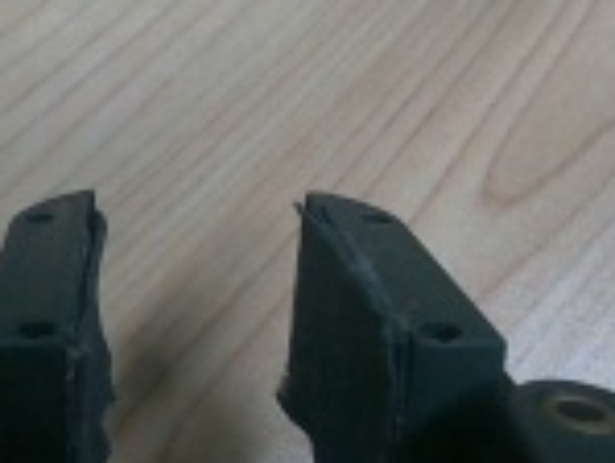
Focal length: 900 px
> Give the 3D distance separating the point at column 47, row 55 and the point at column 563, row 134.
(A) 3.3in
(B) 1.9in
A
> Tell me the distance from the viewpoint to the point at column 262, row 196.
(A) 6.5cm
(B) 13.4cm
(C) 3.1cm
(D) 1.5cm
B
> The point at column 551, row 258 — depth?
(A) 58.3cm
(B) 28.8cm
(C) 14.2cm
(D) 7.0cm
C
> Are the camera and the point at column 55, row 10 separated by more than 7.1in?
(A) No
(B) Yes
A
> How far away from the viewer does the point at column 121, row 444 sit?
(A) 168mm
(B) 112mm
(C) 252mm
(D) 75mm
B
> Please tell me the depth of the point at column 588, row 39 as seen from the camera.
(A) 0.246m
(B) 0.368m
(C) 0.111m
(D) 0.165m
D
